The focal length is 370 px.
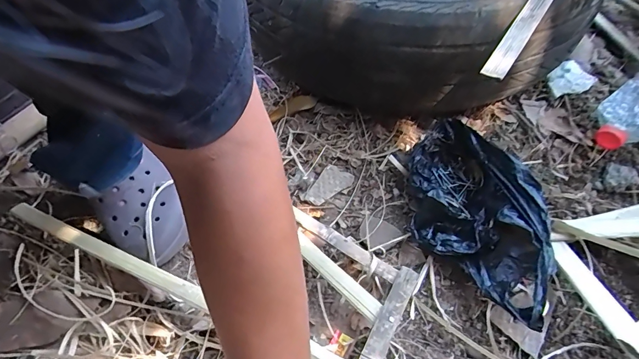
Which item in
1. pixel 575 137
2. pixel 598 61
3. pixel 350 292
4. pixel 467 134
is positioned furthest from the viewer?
pixel 598 61

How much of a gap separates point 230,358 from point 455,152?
1.339 feet

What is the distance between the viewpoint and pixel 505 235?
1.479ft

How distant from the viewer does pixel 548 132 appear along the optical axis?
22.60 inches

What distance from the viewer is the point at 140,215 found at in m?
0.469

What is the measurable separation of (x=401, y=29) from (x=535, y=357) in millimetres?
392

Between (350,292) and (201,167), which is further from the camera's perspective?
(350,292)

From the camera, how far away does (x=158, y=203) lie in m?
0.479

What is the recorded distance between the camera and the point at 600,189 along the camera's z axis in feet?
1.712

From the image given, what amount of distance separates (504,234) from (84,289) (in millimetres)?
514

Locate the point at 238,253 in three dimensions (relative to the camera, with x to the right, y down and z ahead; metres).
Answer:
(-0.046, 0.042, 0.211)

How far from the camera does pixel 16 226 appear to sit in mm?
514

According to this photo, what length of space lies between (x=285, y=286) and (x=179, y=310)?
0.263 meters

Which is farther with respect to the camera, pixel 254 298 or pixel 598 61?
pixel 598 61

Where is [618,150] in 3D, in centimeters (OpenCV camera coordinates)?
(45.0, -4.4, 55.6)

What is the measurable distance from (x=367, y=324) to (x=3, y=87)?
610 mm

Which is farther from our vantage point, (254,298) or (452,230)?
(452,230)

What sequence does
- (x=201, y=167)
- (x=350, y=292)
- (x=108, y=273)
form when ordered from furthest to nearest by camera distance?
(x=108, y=273)
(x=350, y=292)
(x=201, y=167)

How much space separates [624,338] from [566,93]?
40.8 centimetres

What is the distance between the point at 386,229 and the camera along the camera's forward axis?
1.546 feet

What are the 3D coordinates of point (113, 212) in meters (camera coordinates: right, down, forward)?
(-0.259, 0.042, 0.465)

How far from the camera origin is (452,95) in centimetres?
50.1

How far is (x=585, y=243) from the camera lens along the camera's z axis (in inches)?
17.59
